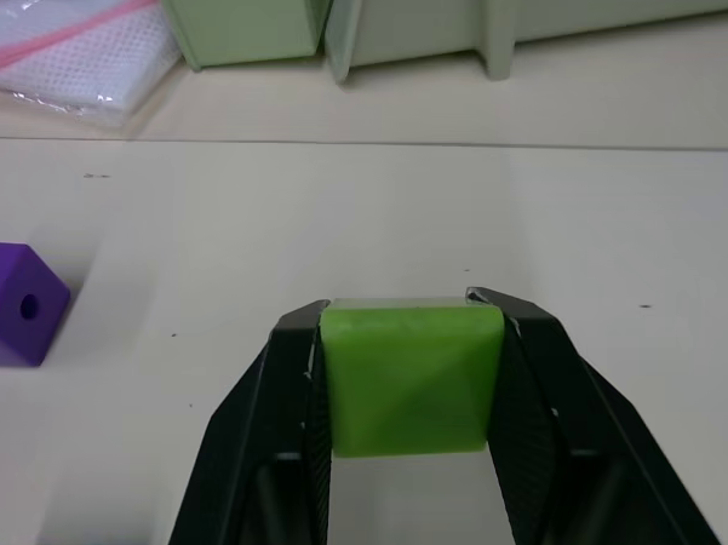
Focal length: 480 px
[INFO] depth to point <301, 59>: 0.251 m
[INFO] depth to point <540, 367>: 0.066 m
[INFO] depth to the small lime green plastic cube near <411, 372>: 0.077 m
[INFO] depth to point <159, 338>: 0.150 m
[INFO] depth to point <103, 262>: 0.168 m
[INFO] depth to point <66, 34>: 0.221 m
